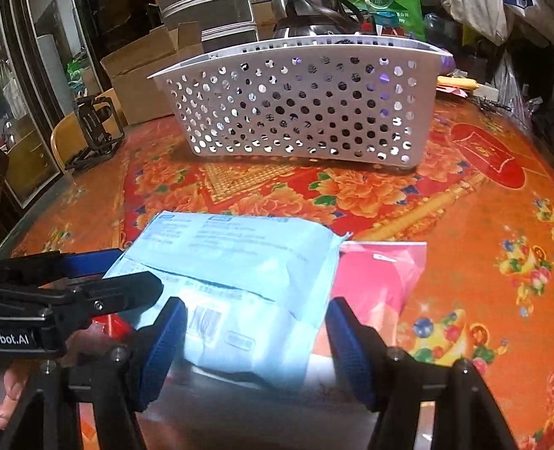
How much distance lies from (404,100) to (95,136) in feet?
1.61

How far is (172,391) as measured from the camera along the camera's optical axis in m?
0.12

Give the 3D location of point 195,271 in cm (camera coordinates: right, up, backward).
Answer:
(-4.2, -2.4, -12.9)

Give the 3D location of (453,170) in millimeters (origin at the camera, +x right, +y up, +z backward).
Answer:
(196, 61, -232)

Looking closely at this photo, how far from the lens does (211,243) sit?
0.463ft

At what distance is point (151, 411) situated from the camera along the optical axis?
10.9cm

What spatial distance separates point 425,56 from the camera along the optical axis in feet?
0.46

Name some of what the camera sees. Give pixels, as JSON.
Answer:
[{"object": "steel kettle", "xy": [301, 12]}]

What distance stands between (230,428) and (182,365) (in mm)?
44

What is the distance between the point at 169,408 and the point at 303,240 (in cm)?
12.3

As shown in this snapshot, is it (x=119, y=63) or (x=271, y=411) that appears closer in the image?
(x=271, y=411)

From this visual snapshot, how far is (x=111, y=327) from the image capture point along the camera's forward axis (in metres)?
0.15

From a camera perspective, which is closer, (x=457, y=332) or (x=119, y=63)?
(x=457, y=332)

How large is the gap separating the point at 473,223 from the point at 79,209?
18.35 inches

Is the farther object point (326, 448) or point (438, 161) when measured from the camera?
point (438, 161)

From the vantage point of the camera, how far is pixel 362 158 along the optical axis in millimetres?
236

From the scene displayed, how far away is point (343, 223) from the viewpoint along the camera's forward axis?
0.656ft

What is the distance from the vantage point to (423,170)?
236 millimetres
